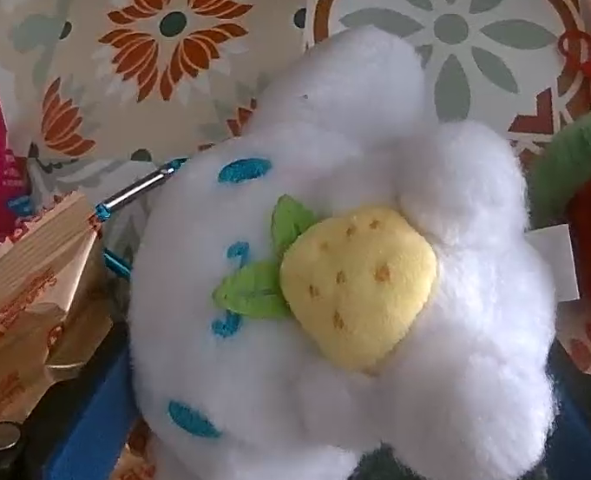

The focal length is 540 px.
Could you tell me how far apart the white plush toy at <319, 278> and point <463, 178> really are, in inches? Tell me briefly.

It's about 1.1 inches.

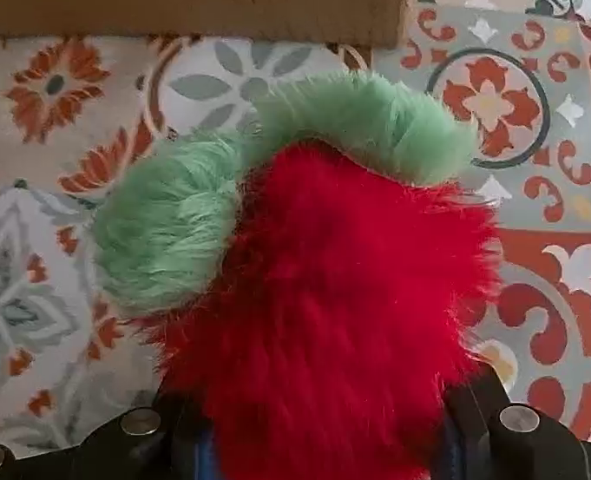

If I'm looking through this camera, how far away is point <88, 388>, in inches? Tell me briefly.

I'd estimate 7.0 inches.

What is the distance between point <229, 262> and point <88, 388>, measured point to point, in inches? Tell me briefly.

It's about 4.8 inches.

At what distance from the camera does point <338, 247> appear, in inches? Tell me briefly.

I'd estimate 3.1 inches.

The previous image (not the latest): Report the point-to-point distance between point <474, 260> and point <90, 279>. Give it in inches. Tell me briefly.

Just about 3.6 inches.

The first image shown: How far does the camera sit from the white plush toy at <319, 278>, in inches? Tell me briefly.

Roughly 3.3 inches.

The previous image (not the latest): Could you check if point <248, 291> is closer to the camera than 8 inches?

yes

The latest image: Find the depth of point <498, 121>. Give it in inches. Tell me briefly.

Depth: 7.5 inches.

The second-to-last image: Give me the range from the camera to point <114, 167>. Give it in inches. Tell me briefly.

The depth is 6.4 inches.

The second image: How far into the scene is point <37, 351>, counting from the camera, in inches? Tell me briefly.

Somewhere near 7.2 inches.

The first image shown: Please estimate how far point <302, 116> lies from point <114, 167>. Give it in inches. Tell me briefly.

It comes to 2.8 inches.

